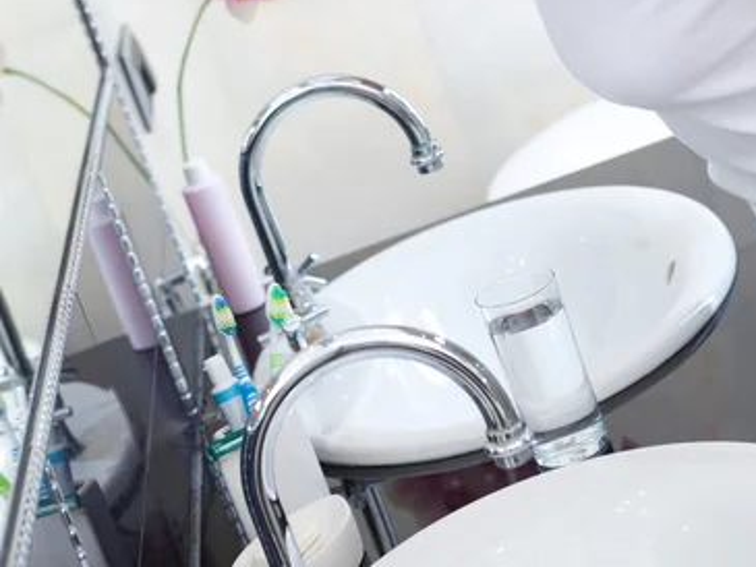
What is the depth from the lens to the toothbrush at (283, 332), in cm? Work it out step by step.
Edge pixels: (275, 282), (277, 372)
Physical span parallel to the image plane ≈ 7.3 cm
Span in the image = sqrt((277 - 275)^2 + (372 - 282)^2) = 90 px
Focal length ≈ 2590 px
Depth = focal length * physical span / span in the image = 2590 * 7.3 / 90 = 210.1 cm
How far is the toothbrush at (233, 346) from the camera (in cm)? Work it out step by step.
Edge pixels: (216, 295), (252, 410)
Physical span parallel to the image plane ≈ 9.8 cm
Span in the image = sqrt((252 - 216)^2 + (410 - 295)^2) = 121 px
Depth = focal length * physical span / span in the image = 2590 * 9.8 / 121 = 209.8 cm
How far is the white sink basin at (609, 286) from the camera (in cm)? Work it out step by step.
Edge pixels: (296, 406), (731, 234)
Physical span parallel to the image plane ≈ 38.8 cm
Span in the image = sqrt((731 - 296)^2 + (406 - 234)^2) = 468 px
Depth = focal length * physical span / span in the image = 2590 * 38.8 / 468 = 214.7 cm
